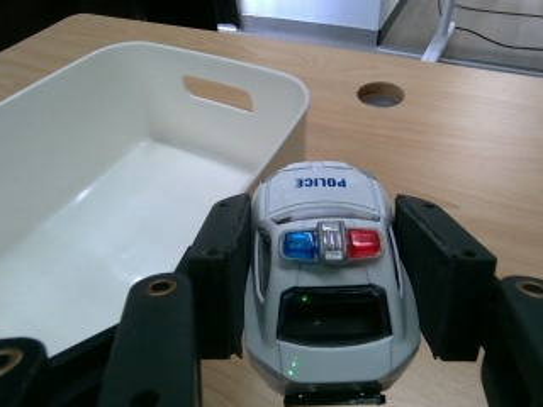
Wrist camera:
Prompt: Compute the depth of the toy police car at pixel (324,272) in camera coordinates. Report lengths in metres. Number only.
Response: 0.084

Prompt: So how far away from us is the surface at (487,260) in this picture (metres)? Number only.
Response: 0.069

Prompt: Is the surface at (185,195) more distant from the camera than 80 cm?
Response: No.

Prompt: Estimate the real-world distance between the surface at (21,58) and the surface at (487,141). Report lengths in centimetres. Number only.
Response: 60.8

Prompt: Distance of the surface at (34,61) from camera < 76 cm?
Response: Yes.

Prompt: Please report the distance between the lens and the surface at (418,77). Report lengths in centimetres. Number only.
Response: 40.1

